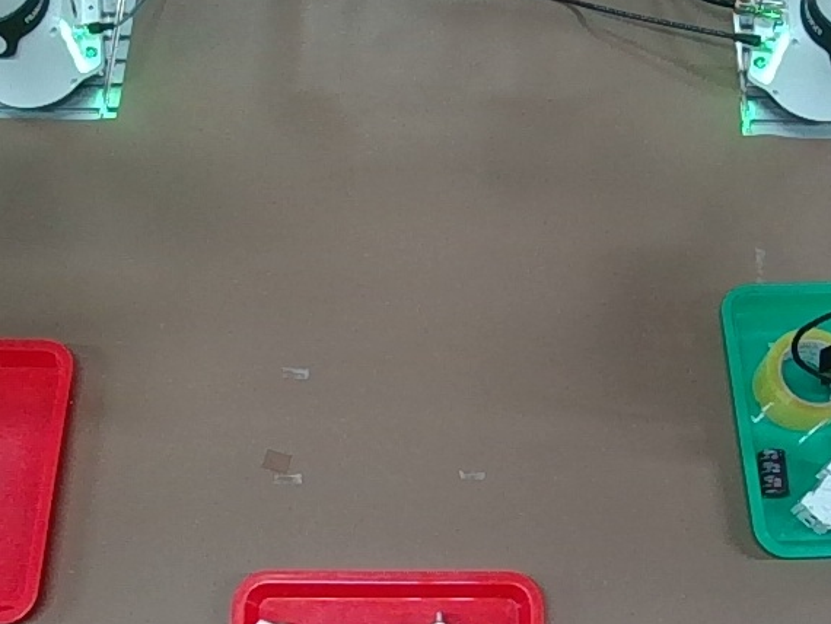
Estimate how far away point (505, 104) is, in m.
1.262
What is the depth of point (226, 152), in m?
1.251
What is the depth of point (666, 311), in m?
1.173
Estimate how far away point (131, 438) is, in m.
1.122
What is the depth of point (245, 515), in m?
1.090
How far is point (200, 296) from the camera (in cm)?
118.3
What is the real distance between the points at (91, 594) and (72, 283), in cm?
39.4
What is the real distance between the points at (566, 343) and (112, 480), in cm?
56.3
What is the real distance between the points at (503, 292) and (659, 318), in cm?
19.4
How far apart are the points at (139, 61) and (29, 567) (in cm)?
70.6
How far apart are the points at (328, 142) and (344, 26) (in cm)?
18.4
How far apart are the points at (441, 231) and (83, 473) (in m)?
0.528
